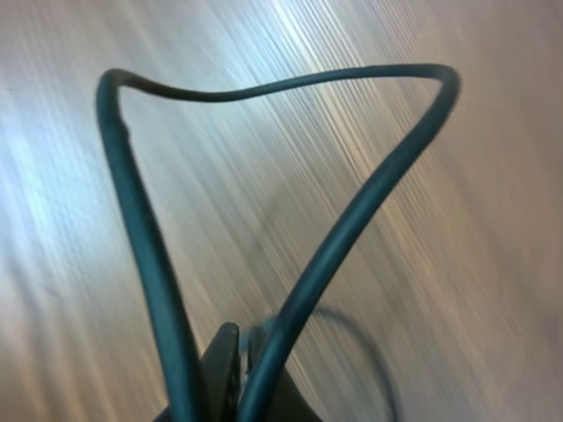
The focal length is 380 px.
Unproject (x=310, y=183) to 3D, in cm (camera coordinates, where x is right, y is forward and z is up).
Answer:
(1.7, 24.0, 1.7)

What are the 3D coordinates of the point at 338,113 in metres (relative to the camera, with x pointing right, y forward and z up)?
(0.035, 0.241, 0.061)

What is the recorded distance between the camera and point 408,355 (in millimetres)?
232

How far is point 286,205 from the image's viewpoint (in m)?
0.241

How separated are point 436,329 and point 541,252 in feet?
0.241

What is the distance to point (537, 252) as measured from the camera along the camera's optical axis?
0.755 ft

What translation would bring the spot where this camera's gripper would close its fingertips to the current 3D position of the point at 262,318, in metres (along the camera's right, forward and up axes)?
(-0.003, 0.144, -0.034)

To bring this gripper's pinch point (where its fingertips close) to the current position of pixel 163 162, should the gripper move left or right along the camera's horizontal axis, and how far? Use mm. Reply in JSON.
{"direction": "left", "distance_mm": 69}

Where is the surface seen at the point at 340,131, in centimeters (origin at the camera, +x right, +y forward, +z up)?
(3.6, 24.1, 4.9)

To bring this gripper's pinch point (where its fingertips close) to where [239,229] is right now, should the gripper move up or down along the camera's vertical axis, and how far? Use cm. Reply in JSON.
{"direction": "up", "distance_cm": 2.2}

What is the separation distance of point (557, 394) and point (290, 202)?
185 mm

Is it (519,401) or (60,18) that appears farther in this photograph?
(60,18)

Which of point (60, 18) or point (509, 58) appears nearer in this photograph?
point (509, 58)

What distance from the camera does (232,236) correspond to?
242mm

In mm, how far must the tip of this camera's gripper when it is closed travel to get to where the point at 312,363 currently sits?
156

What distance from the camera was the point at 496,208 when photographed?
233mm

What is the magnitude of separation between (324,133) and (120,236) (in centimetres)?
15.0

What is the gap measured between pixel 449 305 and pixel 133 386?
8.12 inches

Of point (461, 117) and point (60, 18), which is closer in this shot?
point (461, 117)

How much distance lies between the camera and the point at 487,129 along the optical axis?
0.771 ft

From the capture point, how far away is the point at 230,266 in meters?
0.242

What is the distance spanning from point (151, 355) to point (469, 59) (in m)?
0.272

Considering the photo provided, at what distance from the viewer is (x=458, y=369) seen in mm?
230

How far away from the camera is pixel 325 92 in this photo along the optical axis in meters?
0.242

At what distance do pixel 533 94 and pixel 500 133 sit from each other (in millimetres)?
29
